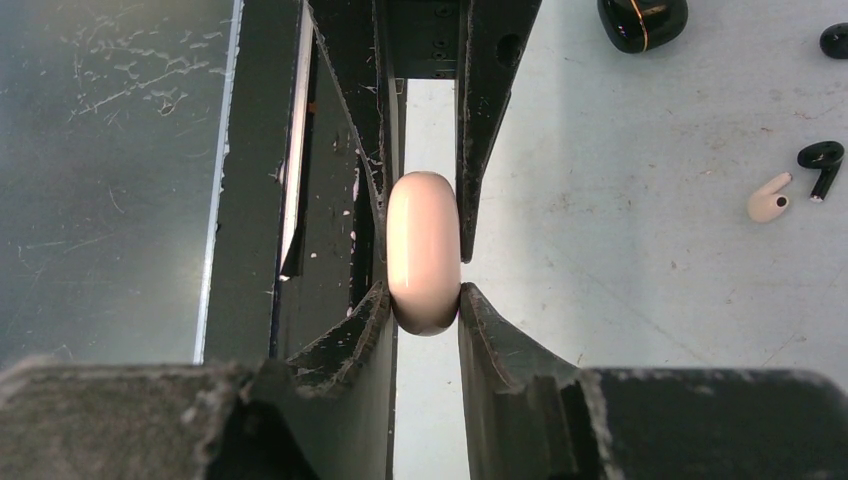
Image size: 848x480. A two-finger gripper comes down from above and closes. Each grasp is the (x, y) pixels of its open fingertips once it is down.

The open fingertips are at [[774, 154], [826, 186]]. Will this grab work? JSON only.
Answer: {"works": false, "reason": "slips"}

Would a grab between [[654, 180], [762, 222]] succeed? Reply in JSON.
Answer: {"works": false, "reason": "finger_hits_object"}

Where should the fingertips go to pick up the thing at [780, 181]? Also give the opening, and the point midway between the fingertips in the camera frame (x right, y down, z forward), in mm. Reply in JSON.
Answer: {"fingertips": [[707, 185], [828, 215]], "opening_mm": 58, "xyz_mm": [186, -22, 235]}

